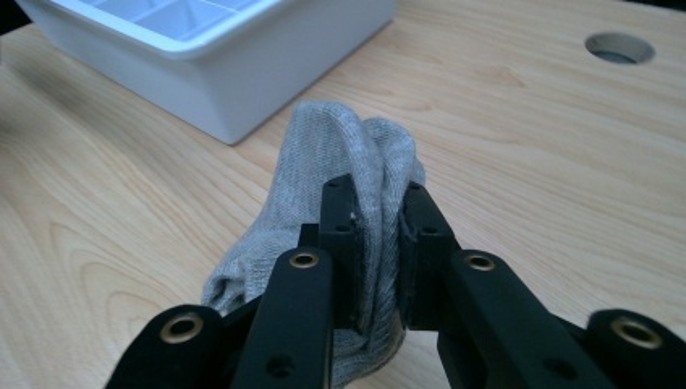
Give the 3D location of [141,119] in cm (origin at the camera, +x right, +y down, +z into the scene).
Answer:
(-15.9, -5.9, 27.6)

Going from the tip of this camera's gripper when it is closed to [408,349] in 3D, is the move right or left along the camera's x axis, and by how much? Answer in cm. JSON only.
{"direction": "right", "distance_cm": 2.1}

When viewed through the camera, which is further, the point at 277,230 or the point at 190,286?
the point at 190,286

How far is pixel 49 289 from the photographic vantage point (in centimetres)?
18.8

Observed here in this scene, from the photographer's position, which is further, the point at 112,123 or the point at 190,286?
the point at 112,123

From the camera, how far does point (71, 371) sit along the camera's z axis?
16.1 centimetres

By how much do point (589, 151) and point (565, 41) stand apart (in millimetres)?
138

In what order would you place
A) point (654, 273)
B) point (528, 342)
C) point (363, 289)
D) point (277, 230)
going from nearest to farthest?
1. point (528, 342)
2. point (363, 289)
3. point (277, 230)
4. point (654, 273)

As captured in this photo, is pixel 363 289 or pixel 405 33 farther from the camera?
pixel 405 33

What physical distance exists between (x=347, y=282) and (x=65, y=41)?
0.384 metres

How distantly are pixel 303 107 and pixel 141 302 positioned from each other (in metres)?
0.138

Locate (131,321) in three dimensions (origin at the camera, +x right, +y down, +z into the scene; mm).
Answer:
(-105, 63, 174)

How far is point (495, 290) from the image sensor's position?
0.209ft

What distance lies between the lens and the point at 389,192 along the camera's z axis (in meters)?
0.096

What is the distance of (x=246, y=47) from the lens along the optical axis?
0.213 metres

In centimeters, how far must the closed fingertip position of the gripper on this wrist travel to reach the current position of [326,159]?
2.3

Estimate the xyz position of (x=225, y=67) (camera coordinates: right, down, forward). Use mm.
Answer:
(-69, -75, 207)

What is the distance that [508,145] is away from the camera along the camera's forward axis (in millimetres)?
231

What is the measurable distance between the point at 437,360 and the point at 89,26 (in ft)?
1.011

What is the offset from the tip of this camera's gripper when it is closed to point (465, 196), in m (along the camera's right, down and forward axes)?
(0.064, -0.005, 0.095)

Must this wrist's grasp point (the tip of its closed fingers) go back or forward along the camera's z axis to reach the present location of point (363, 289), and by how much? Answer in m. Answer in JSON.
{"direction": "back", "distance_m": 0.025}

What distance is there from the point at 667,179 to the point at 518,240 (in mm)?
104

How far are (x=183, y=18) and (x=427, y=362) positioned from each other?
1.030 feet

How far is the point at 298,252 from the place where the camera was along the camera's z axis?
75 mm

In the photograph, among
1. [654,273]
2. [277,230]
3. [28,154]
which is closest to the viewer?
[277,230]

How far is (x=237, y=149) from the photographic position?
24.6cm

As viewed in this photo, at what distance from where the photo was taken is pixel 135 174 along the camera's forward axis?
0.239m
